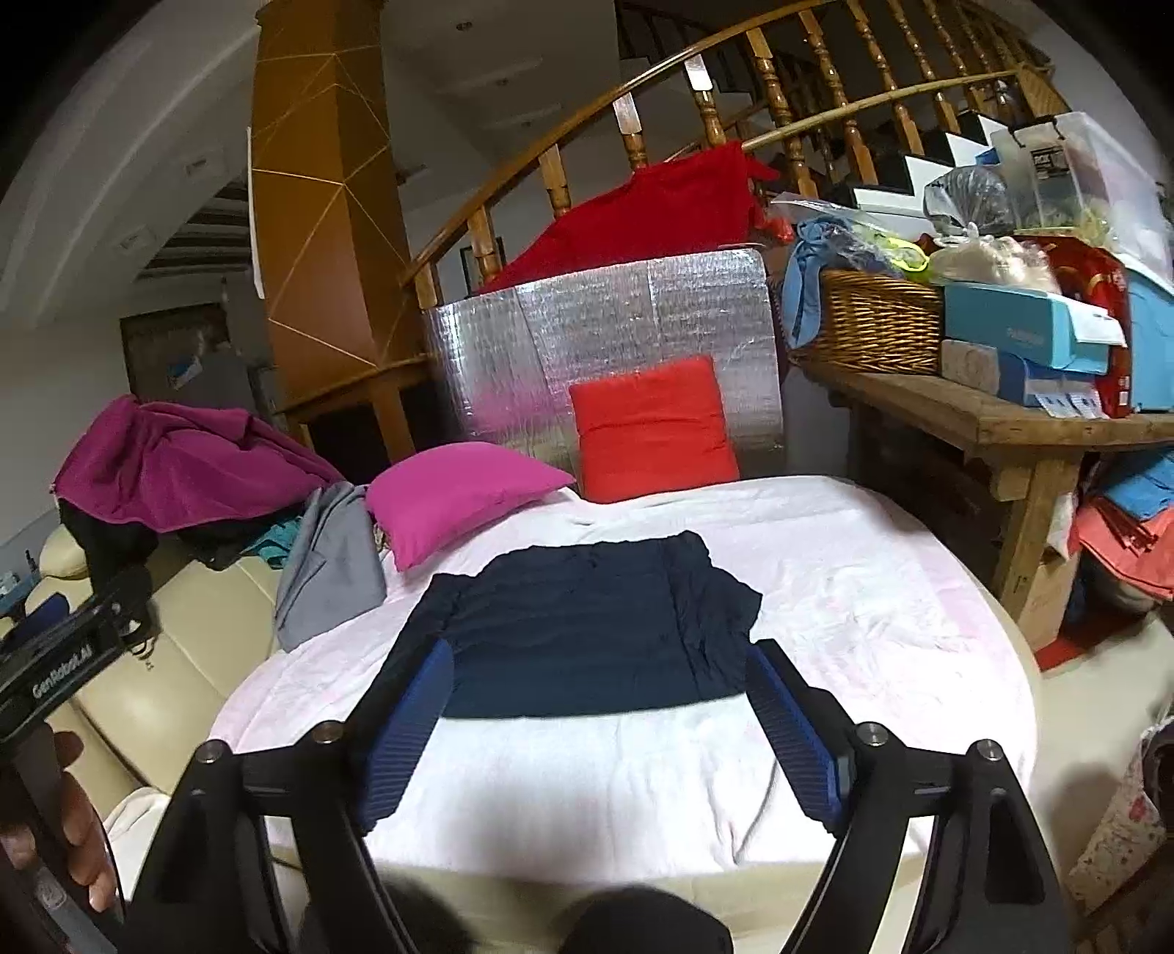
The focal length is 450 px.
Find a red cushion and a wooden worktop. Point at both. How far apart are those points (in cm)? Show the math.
Red cushion: at (654, 434), depth: about 115.1 cm
Wooden worktop: at (976, 415), depth: about 44.6 cm
Gap across the image: about 37.9 cm
Depth gap = 115.1 - 44.6 = 70.5 cm
Total distance = sqrt(gap across the image^2 + depth gap^2) = sqrt(37.9^2 + 70.5^2) = 80.0 cm
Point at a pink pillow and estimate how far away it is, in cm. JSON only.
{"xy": [456, 492], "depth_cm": 86.6}
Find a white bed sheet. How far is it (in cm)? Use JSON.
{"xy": [844, 610], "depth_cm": 54.7}
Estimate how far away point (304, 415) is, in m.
1.147
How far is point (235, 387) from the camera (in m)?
3.443
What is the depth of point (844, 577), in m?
0.608
